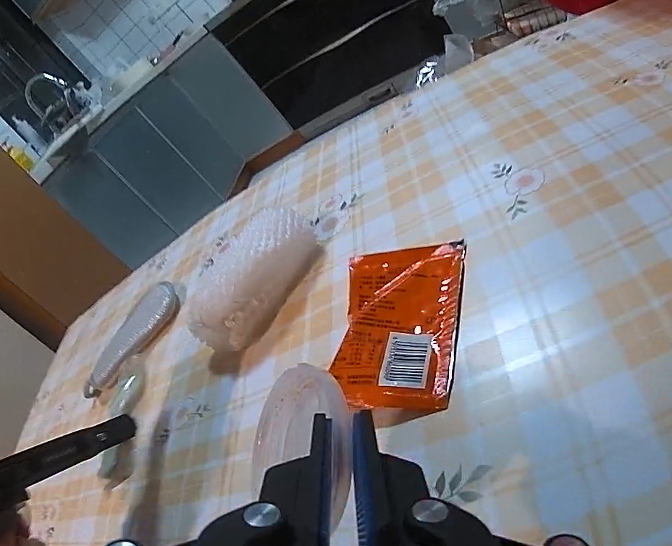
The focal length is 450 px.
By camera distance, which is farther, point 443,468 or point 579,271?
point 579,271

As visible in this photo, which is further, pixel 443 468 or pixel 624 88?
pixel 624 88

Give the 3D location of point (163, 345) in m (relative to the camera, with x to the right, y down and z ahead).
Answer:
(-0.185, 0.075, 0.448)

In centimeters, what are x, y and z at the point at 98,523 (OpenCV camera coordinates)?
(-21.4, 21.6, 30.9)

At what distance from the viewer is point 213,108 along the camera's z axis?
6.805 feet

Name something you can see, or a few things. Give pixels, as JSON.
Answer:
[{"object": "lid", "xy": [295, 426]}]

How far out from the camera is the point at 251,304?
33.6cm

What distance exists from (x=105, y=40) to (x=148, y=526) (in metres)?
3.00

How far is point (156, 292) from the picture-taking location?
0.52 m

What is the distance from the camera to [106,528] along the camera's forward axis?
299 mm

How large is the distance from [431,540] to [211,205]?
6.495ft

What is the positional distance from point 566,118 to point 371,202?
0.18 metres

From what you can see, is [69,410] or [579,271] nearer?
[579,271]

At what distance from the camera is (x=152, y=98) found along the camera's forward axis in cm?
178.9

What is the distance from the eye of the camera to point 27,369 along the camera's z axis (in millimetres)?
954

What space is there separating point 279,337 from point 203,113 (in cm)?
205.0

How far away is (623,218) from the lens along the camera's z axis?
0.22 meters

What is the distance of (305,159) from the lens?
56.2 centimetres
